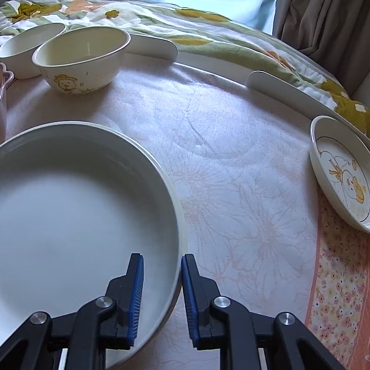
> Nearer to camera: the floral quilt @ column 195, row 26, or the white plate @ column 68, row 213?
the white plate
> I want the one farther from the camera, the point at column 139, row 82 or the point at column 69, row 67.
the point at column 139, row 82
> Which of the two, the round table @ column 248, row 163 or the point at column 113, row 140, is further from the camera?
the round table @ column 248, row 163
> Who's closer to the camera, the point at column 157, row 41 or the point at column 91, row 322?
the point at column 91, row 322
> what is distance of the point at column 322, row 142 to the camera
Answer in centimetres.
26.4 centimetres
> Report the depth value at the point at column 74, row 140. Answer in centimetres.
14.3 centimetres
